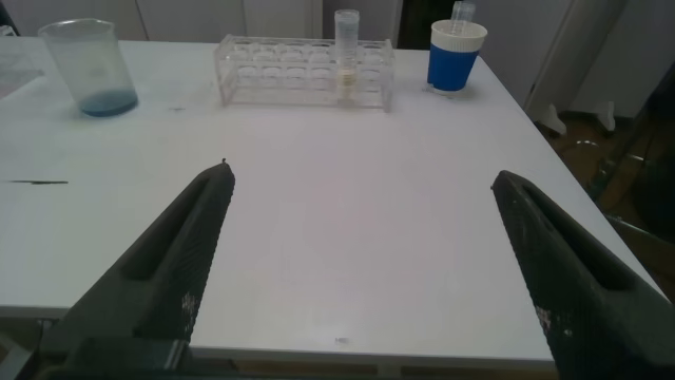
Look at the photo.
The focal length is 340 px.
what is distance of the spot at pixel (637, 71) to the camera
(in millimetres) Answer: 1640
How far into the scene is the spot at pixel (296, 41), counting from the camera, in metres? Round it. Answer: 0.49
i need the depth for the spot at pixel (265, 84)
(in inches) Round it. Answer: 19
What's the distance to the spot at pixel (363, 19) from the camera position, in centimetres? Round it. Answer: 122
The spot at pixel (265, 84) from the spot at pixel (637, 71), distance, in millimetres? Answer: 1997
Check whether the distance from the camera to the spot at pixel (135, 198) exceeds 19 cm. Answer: Yes.
